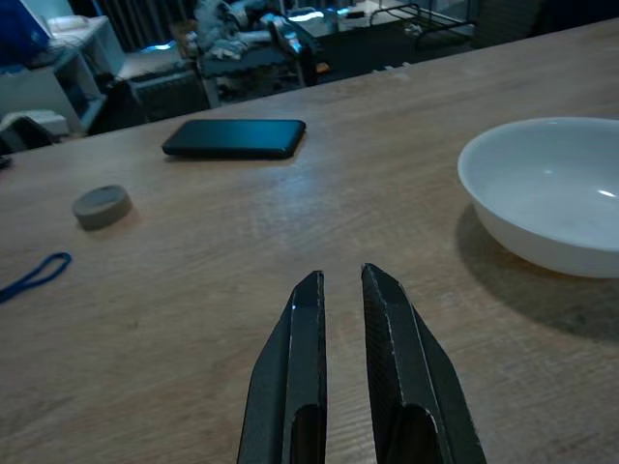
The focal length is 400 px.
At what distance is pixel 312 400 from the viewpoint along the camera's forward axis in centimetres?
6.2

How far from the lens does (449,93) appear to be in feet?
1.73

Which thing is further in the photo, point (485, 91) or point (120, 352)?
point (485, 91)

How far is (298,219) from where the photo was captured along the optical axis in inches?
13.60

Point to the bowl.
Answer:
(551, 192)

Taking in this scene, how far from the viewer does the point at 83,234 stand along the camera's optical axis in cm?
38.1

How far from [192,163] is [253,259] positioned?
21.2 cm

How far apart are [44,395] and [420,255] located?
26.1 cm

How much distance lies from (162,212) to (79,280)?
10.1 cm

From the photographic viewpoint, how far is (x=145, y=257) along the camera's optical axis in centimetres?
33.6

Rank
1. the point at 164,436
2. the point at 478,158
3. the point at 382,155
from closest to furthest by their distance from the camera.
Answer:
1. the point at 164,436
2. the point at 478,158
3. the point at 382,155

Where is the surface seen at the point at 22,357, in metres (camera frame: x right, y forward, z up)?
(-0.200, 0.267, -0.087)

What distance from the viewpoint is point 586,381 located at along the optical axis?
0.20m

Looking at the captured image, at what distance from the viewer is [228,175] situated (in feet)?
1.42

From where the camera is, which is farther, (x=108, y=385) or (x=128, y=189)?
(x=128, y=189)

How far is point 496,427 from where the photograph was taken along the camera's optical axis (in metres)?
0.18

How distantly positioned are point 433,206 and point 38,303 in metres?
0.33

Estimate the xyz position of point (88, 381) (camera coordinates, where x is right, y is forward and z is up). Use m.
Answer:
(-0.141, 0.243, -0.094)
